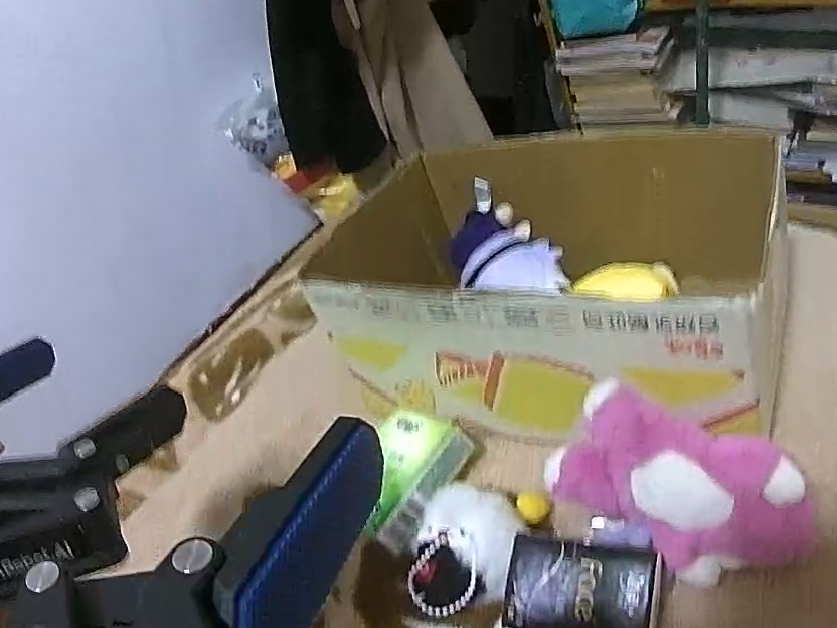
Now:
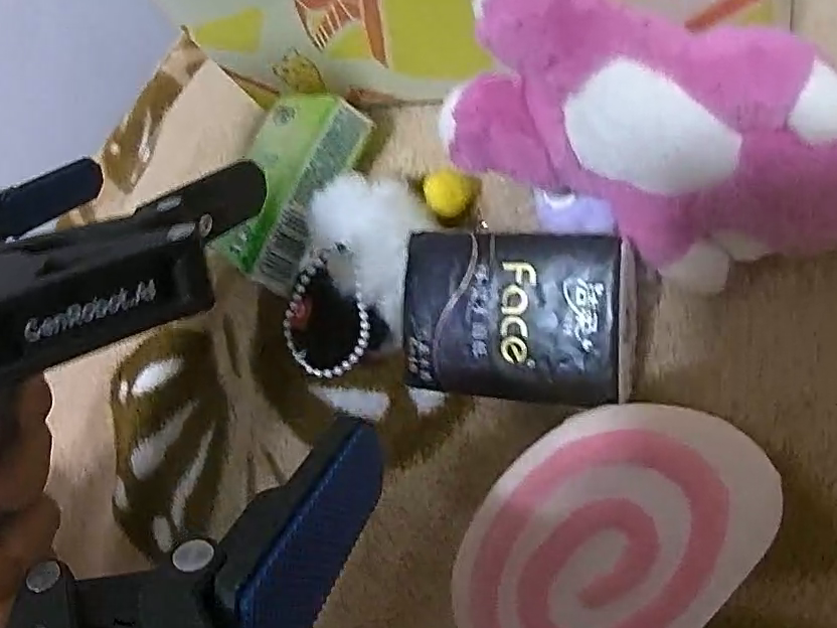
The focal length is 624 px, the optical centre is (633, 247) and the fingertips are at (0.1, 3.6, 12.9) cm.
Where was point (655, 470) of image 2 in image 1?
out of view
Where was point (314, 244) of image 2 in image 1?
[430, 524]
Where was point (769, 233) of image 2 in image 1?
[747, 555]
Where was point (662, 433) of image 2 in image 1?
out of view
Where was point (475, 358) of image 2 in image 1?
[556, 614]
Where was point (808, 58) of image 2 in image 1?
[777, 457]
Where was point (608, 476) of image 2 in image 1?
out of view
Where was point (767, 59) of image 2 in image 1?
[753, 458]
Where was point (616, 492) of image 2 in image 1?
out of view
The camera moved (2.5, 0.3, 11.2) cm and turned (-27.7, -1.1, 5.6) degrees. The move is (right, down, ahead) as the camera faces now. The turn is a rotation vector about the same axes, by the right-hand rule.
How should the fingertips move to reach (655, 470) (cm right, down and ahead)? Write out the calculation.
Match in image 1: out of view, so can't triangulate
Estimated depth ≈ 11.6 cm
Right of the camera ≈ 0.4 cm
Down from the camera ≈ 4.3 cm
Offset = (right, down, depth) - fingertips = (0.4, 4.3, 11.6) - (0.1, 3.6, 12.9) = (0.3, 0.7, -1.3) cm
Is that point where the fingertips would close? yes
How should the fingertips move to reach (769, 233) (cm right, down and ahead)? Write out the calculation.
Match in image 1: (747, 555)
Lens distortion: too large to triangulate
Estimated depth ≈ 15.9 cm
Right of the camera = (x - centre x) × depth / focal length = (769 - 633) × 15.9 / 624 = 3.5 cm
Down from the camera = (y - centre y) × depth / focal length = (233 - 247) × 15.9 / 624 = -0.4 cm
Offset = (right, down, depth) - fingertips = (3.5, -0.4, 15.9) - (0.1, 3.6, 12.9) = (3.4, -4.0, 3.0) cm
Is that point where the fingertips would close? no
